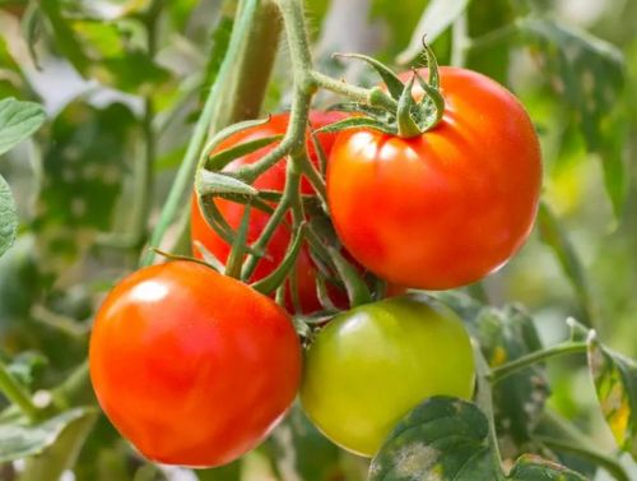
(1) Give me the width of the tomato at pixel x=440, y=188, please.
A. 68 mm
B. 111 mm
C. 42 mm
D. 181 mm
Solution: A
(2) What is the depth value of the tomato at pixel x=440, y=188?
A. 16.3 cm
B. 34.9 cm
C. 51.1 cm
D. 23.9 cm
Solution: C
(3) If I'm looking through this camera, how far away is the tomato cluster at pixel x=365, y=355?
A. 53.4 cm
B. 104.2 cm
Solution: A
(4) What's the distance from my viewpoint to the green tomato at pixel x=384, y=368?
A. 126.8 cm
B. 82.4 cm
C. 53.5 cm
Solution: C
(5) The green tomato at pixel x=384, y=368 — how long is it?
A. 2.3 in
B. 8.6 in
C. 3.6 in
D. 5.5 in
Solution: A
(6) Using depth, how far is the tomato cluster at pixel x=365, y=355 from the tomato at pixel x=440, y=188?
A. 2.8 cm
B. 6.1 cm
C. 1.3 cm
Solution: B
